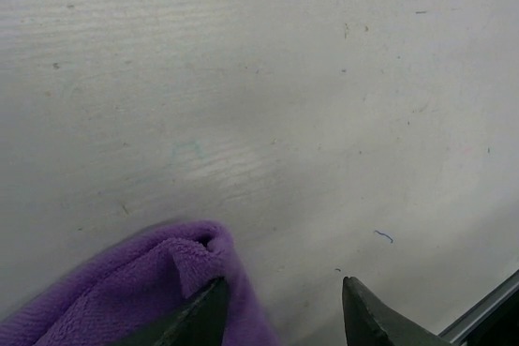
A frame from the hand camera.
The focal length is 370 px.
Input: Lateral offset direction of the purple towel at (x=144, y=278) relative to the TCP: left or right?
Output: That's left.
